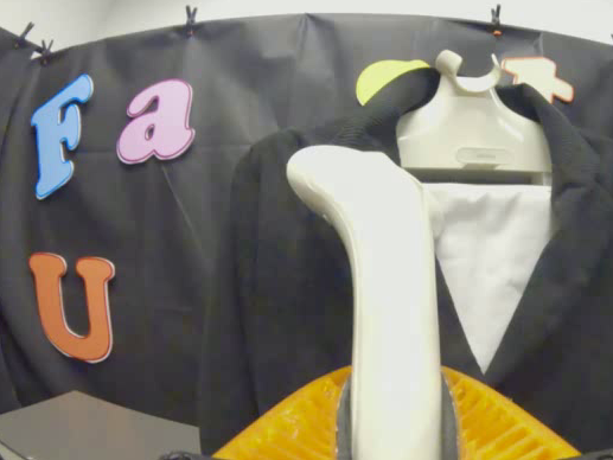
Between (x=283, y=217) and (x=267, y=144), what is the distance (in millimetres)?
77

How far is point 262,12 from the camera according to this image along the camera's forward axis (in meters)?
0.834

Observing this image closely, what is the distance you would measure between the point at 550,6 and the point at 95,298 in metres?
1.472

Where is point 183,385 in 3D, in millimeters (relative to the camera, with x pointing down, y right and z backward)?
(377, -286, -728)

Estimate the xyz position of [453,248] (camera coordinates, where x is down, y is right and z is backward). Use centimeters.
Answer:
(1.6, 10.3, -25.5)

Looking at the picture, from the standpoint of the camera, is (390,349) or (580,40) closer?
(390,349)

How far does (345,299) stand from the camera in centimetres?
24.9

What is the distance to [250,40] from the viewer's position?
0.800 m

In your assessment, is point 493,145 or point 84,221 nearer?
point 493,145

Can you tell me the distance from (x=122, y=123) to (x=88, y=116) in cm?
13.3

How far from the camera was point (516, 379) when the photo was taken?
208mm

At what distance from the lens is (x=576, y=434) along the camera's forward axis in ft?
0.618

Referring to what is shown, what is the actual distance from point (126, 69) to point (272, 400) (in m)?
0.950

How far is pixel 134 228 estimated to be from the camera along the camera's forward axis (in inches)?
30.47

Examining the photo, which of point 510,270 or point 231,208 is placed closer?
point 510,270

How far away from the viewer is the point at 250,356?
257mm

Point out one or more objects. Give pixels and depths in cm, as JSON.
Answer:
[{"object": "jacket", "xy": [594, 294], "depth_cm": 21.2}]

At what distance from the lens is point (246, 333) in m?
0.263
